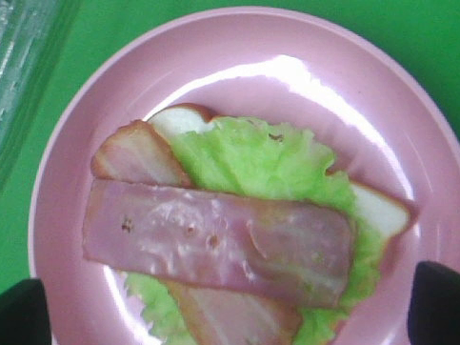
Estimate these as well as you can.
Distance between end-effector fingertips and the sandwich at (230, 256), in cm? Answer in JSON. Answer: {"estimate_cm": 8.3}
